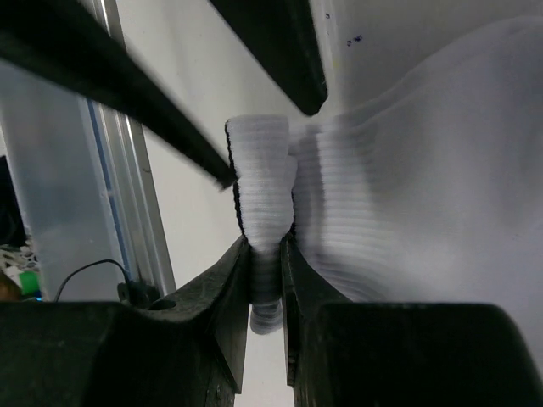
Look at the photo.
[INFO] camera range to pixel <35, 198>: 52.6 cm
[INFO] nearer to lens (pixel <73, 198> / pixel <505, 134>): Pixel <505, 134>
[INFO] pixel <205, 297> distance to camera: 8.1 cm
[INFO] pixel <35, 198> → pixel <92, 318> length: 61.5 cm
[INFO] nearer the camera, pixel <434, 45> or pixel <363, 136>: Pixel <434, 45>
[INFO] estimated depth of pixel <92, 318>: 3.3 cm
